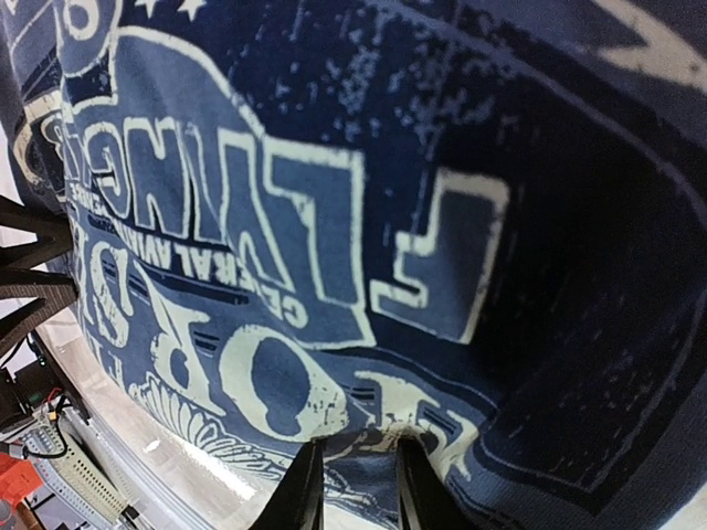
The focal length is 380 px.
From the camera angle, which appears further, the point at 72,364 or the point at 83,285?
the point at 72,364

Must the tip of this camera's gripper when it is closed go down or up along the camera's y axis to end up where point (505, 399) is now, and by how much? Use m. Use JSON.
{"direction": "up", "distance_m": 0.026}

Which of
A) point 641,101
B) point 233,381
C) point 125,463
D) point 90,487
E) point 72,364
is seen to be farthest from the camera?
point 90,487

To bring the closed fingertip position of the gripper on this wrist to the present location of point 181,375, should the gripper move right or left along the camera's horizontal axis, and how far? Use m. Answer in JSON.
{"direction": "left", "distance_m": 0.060}

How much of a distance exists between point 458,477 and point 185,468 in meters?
0.24

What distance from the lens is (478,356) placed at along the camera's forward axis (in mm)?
66

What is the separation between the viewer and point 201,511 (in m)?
0.27

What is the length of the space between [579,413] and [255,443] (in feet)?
0.32

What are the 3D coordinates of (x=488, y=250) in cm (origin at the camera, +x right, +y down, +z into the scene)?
(2.1, -0.2, 5.6)

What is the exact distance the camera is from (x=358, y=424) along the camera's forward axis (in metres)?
0.09

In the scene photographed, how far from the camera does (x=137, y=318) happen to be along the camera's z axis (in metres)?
0.12

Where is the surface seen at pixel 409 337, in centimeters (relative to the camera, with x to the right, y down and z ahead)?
(1.0, 1.4, 7.0)

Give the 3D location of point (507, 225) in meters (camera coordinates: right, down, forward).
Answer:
(0.023, -0.006, 0.054)

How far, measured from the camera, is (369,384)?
83 millimetres

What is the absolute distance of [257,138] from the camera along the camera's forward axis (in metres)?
0.06

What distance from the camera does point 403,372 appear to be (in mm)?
76

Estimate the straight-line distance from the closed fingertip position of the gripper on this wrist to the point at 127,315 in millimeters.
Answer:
94

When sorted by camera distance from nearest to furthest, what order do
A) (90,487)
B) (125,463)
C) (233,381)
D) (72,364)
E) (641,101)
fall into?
(641,101), (233,381), (72,364), (125,463), (90,487)

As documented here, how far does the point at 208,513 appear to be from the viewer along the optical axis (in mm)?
261

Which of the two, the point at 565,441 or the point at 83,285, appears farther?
the point at 83,285

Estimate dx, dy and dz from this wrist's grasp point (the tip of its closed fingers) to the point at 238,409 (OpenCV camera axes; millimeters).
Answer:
(-38, -7, 15)

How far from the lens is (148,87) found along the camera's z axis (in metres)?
0.07

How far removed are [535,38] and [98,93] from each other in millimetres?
96

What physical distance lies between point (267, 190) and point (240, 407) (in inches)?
2.94

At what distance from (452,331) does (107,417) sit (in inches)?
16.35

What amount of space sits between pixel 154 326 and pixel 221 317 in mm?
38

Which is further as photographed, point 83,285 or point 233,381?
point 83,285
